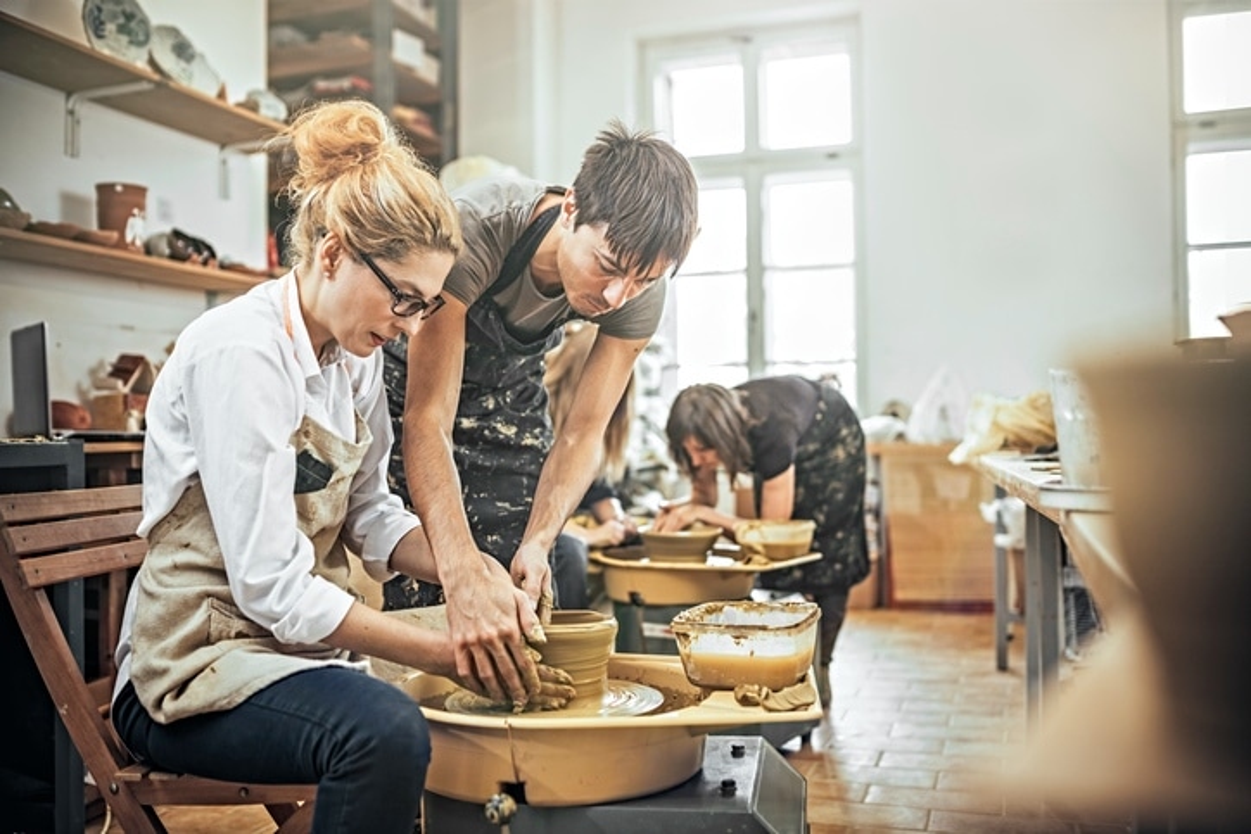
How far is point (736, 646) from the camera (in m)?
1.381
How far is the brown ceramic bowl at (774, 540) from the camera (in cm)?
285.4
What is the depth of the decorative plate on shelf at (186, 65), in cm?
366.6
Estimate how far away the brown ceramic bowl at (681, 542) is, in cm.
279.1
